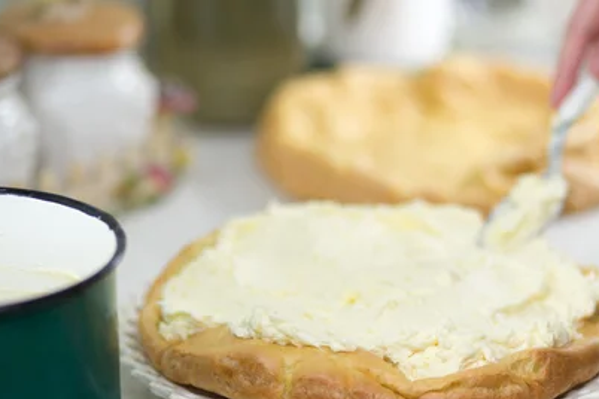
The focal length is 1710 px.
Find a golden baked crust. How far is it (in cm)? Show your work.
Position in the image: (362, 371)
Opposite edges: (143, 349), (595, 375)
Size in pixels = sqrt((595 - 143)^2 + (375 - 349)^2) = 453 px
Actual size: about 23.5 cm
Distance from the camera = focal length * actual size / size in pixels = 1710 * 23.5 / 453 = 88.7 cm
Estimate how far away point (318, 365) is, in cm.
88.8
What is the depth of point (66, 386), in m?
0.791
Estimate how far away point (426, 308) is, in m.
0.933
